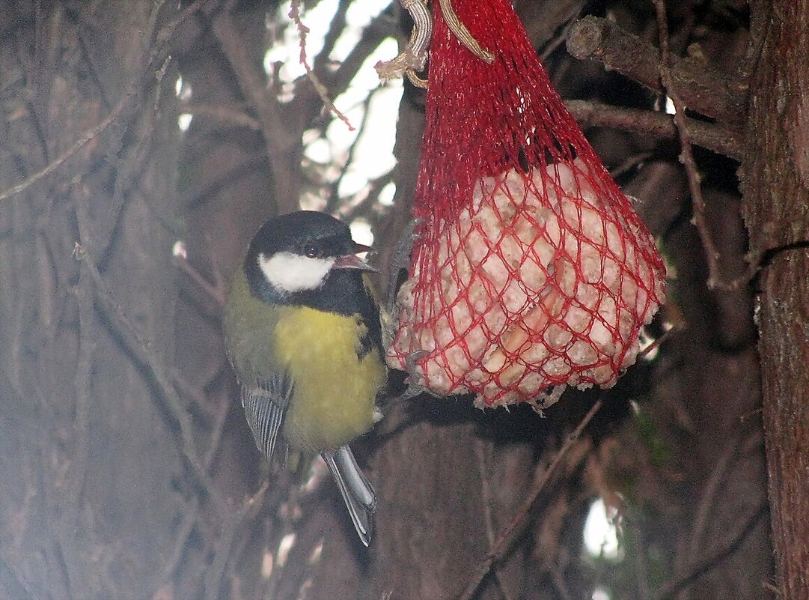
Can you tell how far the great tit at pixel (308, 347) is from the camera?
The z-distance from the camera to the great tit at pixel (308, 347) is 50.8 centimetres.
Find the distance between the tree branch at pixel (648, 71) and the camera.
The tree branch at pixel (648, 71) sits 44.2 centimetres from the camera.
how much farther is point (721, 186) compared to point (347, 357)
Depth-wise, point (721, 186) exceeds point (347, 357) by 8.2 centimetres.
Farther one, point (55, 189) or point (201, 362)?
Between point (55, 189) and point (201, 362), the greater distance from the camera belongs to point (201, 362).
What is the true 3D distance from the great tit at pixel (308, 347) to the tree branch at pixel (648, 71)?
The actual distance between the great tit at pixel (308, 347) and the tree branch at pixel (648, 71) is close to 16.5 centimetres.
